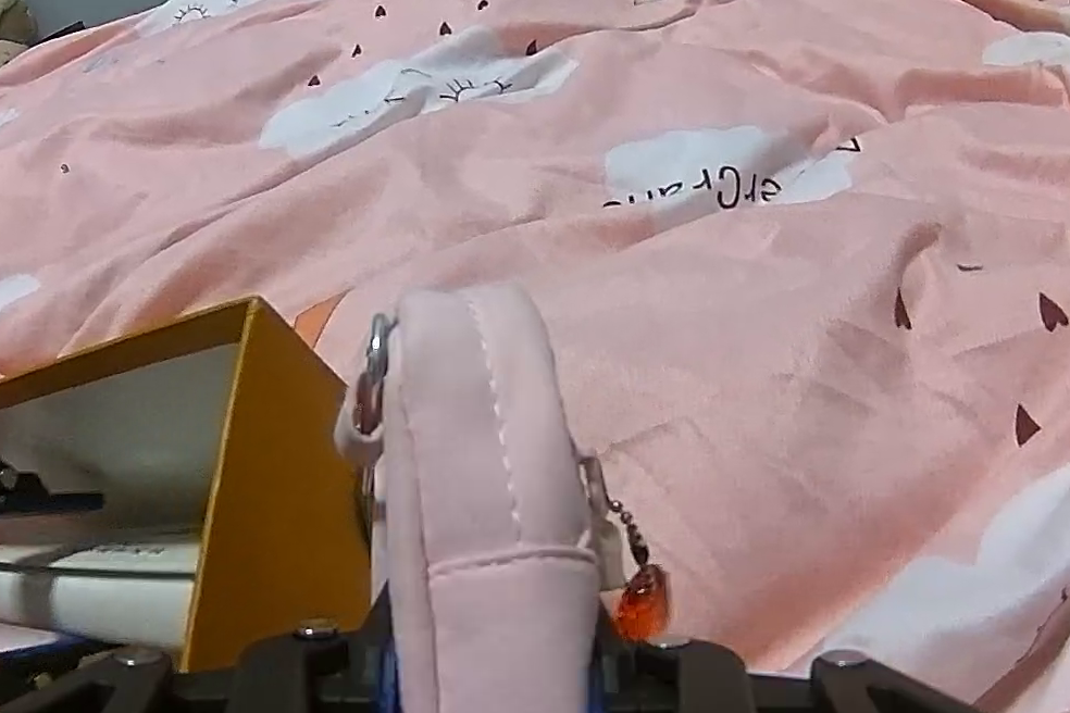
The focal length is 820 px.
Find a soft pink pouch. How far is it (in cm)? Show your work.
Position in the image: (493, 505)
Edges: (378, 563), (590, 546)
Span in pixels = √((590 - 378)² + (563 - 546)²) = 213 px
Actual span ≈ 2.9 cm
Depth = focal length · actual span / span in pixels = 820 · 2.9 / 213 = 11.2 cm
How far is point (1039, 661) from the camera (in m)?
0.179
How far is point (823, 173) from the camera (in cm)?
40.7
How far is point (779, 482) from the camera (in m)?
0.229
